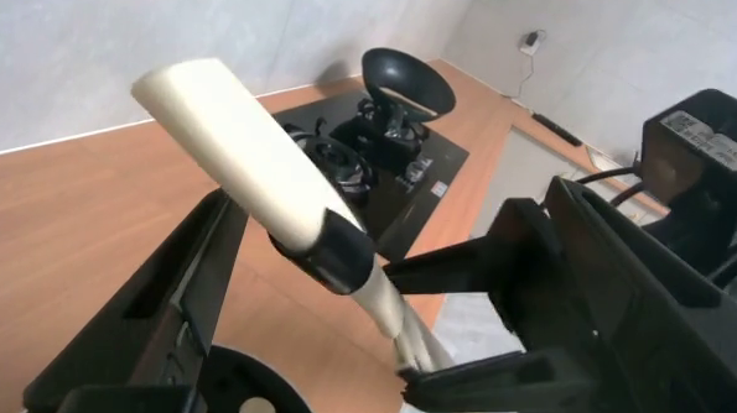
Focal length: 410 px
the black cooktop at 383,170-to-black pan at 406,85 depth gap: 23.7 centimeters
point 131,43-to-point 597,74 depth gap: 125.3 centimeters
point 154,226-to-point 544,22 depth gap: 130.7 centimeters
